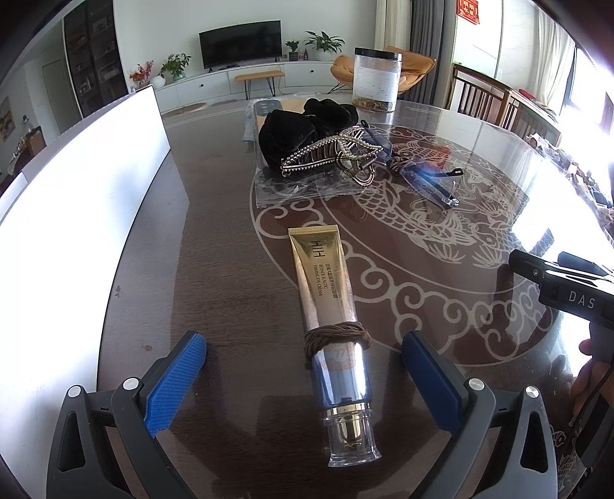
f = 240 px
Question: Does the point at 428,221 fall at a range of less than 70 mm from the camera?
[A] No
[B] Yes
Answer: [A]

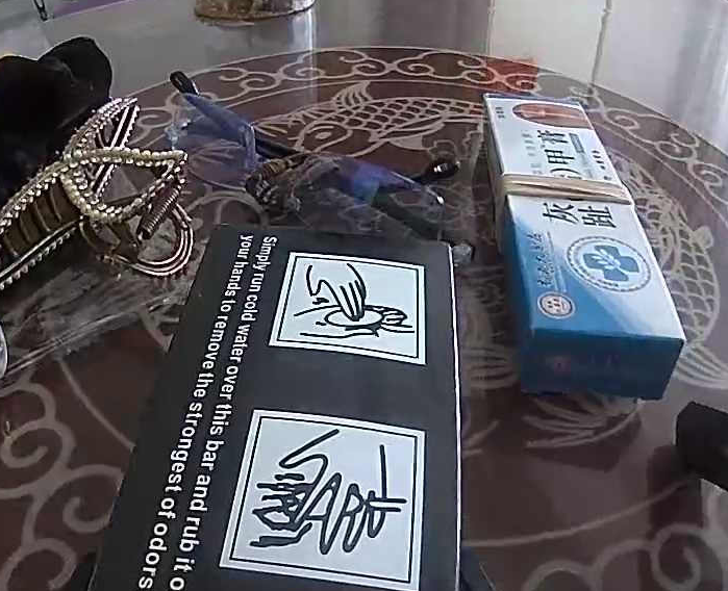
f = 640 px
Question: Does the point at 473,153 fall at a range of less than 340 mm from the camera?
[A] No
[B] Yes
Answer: [B]

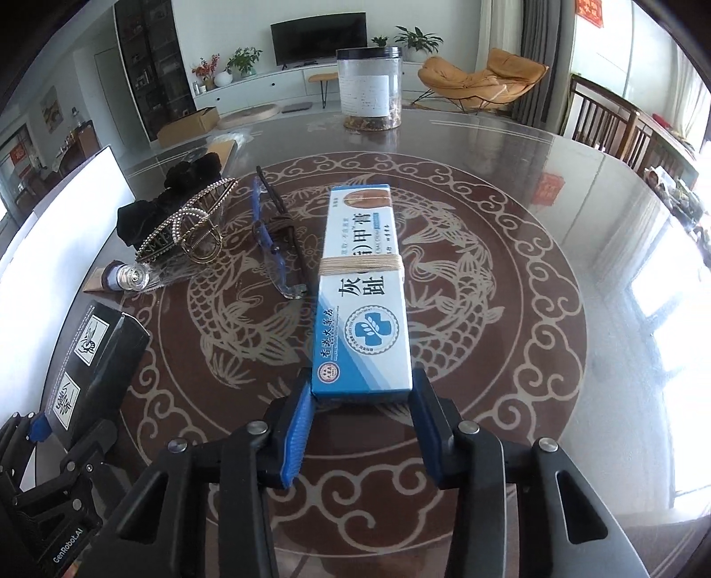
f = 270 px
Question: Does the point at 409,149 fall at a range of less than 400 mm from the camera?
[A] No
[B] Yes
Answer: [B]

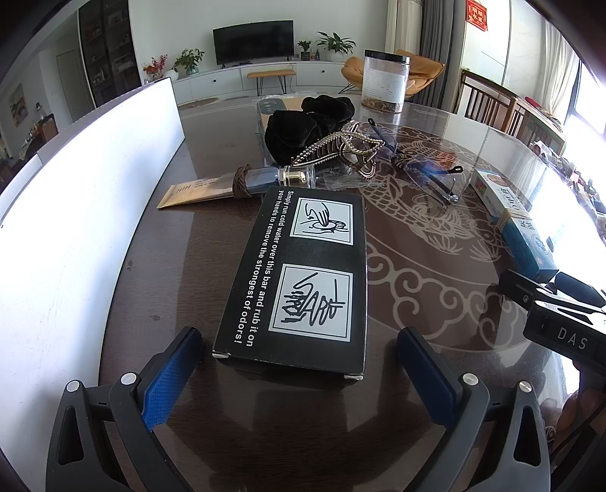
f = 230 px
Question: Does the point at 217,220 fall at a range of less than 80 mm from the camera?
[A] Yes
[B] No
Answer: [B]

